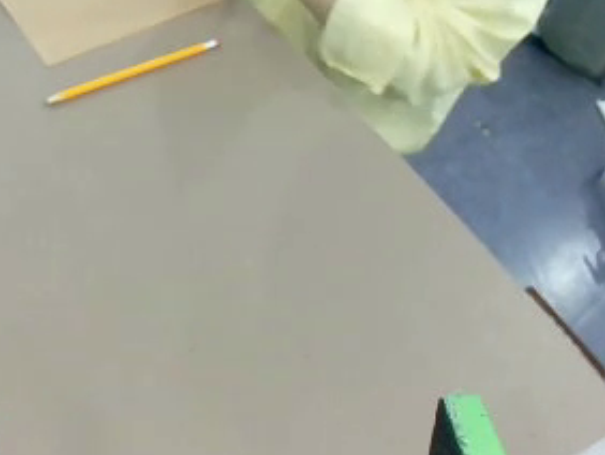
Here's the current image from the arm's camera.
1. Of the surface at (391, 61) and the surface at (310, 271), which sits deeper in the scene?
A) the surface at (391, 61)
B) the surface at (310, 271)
A) the surface at (391, 61)
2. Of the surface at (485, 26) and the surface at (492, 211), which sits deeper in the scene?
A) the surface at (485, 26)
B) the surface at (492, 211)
B) the surface at (492, 211)
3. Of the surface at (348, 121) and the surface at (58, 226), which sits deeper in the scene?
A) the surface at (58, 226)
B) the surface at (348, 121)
B) the surface at (348, 121)
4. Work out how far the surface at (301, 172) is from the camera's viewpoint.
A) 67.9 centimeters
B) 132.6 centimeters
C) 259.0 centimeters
A) 67.9 centimeters
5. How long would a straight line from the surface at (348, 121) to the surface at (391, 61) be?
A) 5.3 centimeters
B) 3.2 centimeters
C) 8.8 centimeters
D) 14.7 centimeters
C) 8.8 centimeters
